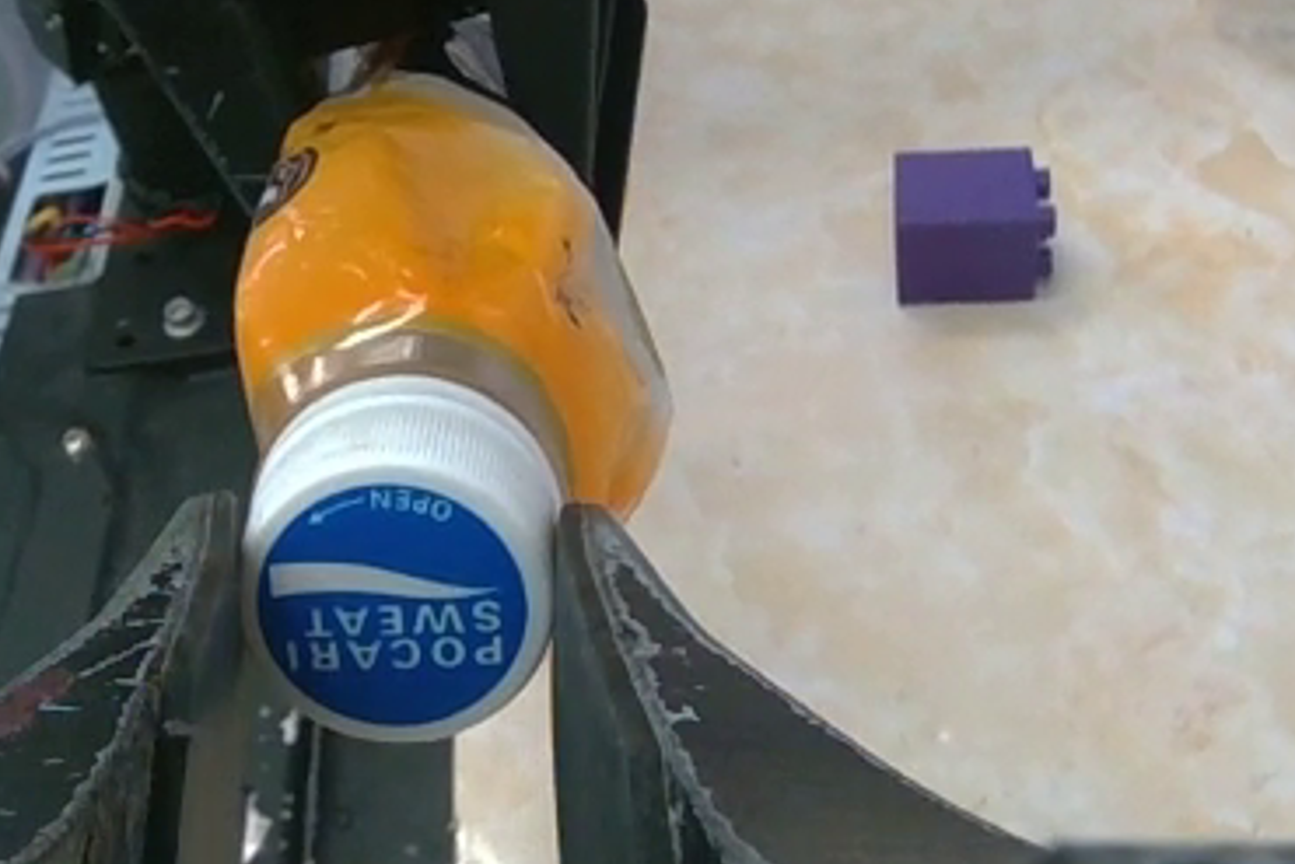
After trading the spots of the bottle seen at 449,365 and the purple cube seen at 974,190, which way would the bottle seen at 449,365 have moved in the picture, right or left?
right
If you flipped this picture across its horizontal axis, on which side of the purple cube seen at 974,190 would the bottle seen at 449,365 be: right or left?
left
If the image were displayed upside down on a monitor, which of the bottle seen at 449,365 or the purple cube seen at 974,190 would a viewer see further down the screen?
the purple cube
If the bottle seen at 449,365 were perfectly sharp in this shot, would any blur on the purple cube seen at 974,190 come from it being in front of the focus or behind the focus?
behind the focus
